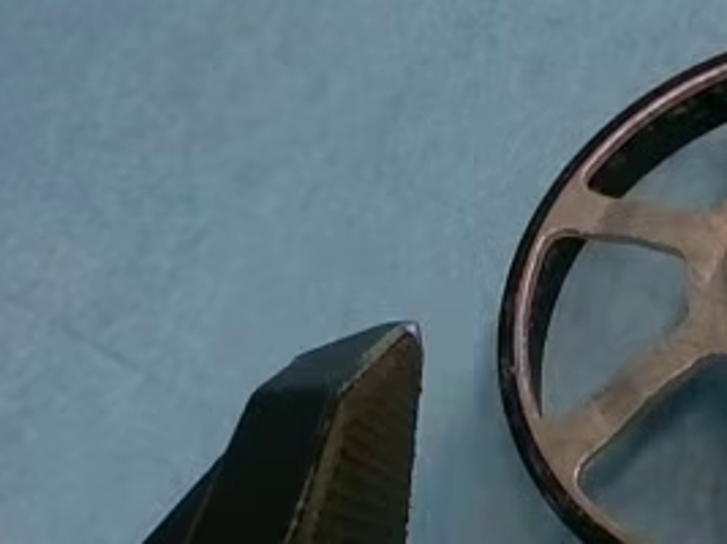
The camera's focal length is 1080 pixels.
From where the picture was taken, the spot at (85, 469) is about 17 centimetres away.
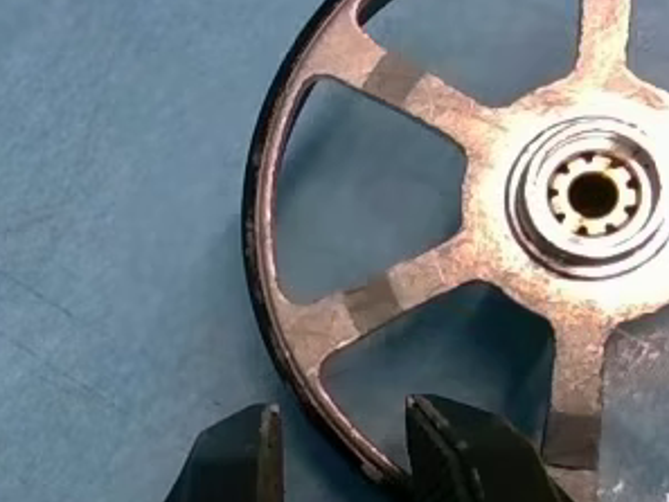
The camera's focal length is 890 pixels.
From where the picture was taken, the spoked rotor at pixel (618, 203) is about 10 centimetres away.
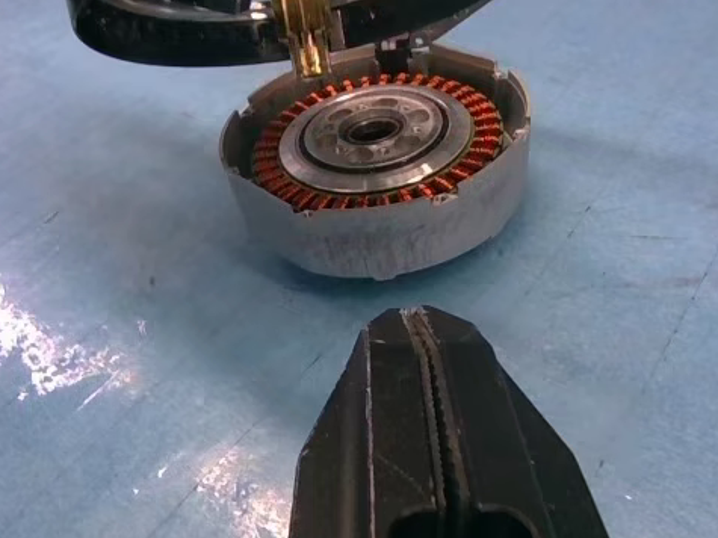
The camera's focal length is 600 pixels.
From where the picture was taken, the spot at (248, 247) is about 21 centimetres away.
